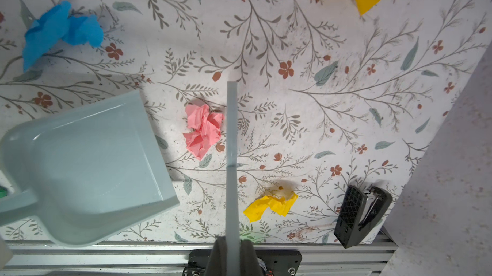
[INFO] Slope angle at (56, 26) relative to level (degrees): 21
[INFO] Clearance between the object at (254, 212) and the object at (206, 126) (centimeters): 10.1
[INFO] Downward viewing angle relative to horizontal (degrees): 67
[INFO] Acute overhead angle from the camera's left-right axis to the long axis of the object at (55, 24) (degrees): 13
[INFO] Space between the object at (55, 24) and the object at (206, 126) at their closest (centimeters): 8.6
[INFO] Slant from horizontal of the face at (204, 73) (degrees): 0
